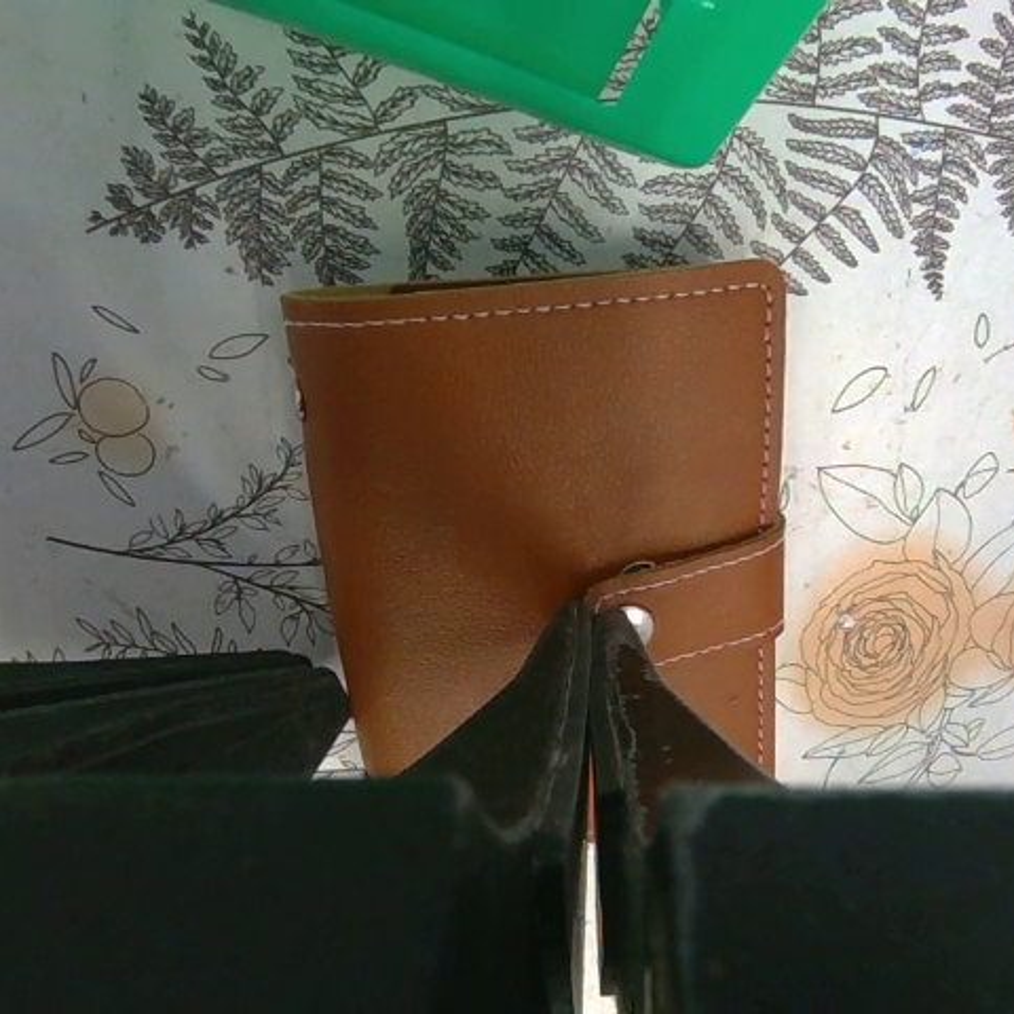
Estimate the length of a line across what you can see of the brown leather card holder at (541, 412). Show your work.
Real size ≈ 7.8 cm
Edge pixels: (317, 522), (777, 515)
Size in the image = sqrt((777 - 317)^2 + (522 - 515)^2) = 460 px
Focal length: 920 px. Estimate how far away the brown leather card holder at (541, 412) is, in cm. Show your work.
Distance = focal length * real size / size in the image = 920 * 7.8 / 460 = 15.6 cm
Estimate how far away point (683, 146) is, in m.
0.115
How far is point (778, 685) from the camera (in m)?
0.193
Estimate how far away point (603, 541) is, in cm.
15.4
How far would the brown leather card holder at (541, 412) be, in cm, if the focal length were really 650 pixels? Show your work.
Distance = focal length * real size / size in the image = 650 * 7.8 / 460 = 11.0 cm
